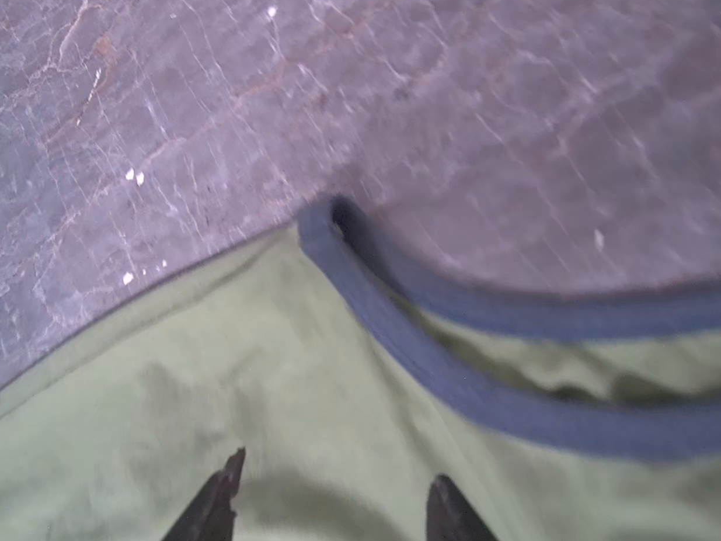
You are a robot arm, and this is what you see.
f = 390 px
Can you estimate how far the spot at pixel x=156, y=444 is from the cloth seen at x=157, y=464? Looks like 1.0 centimeters.
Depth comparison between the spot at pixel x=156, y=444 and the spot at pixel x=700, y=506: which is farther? That would be the spot at pixel x=156, y=444.
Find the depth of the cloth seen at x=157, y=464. Roughly 20.2 centimeters.
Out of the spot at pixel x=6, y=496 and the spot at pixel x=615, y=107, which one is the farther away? The spot at pixel x=6, y=496 is further away.
